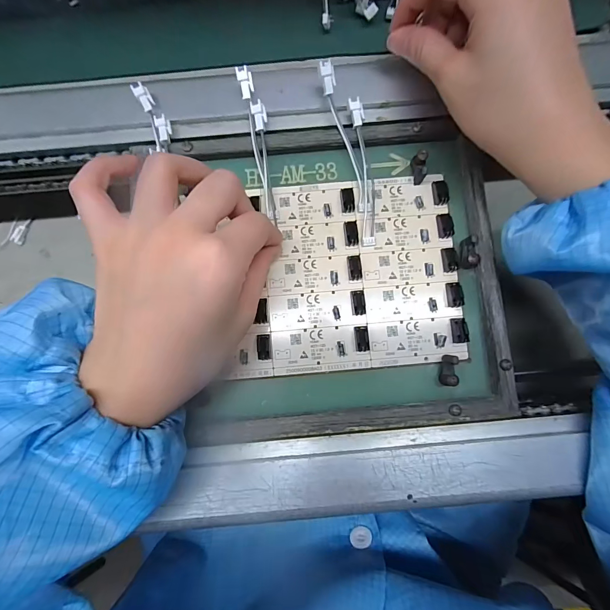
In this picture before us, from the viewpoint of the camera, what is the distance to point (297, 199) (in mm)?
237

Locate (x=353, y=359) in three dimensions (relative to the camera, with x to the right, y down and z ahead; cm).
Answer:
(3.2, 3.7, 22.5)

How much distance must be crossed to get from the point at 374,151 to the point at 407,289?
4.02 inches

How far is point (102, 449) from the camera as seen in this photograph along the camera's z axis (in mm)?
141

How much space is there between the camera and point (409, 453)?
20.9 centimetres

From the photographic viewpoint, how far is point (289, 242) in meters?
0.234

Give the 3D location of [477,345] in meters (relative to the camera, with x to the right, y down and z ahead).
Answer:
(0.117, 0.027, 0.227)

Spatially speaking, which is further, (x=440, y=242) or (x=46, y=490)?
(x=440, y=242)

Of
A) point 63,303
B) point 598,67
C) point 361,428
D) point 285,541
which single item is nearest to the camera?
point 63,303

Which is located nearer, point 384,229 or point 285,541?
point 384,229

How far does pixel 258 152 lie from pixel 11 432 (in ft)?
0.657

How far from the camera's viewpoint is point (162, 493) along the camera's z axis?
163mm

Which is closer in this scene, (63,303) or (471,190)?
(63,303)

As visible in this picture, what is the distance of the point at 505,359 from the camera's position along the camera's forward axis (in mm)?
214

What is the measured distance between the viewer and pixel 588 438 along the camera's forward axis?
0.205 meters

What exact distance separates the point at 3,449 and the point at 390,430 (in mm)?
193

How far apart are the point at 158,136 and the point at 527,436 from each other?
0.310 metres

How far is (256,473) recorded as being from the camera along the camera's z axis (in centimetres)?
20.7

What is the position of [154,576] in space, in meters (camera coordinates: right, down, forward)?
(-0.119, 0.215, 0.265)

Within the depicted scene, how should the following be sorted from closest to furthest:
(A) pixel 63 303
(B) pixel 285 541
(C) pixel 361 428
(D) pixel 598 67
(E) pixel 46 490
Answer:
1. (E) pixel 46 490
2. (A) pixel 63 303
3. (C) pixel 361 428
4. (D) pixel 598 67
5. (B) pixel 285 541

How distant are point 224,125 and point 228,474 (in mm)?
235

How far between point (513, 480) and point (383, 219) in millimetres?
184

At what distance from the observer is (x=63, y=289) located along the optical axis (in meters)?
0.172
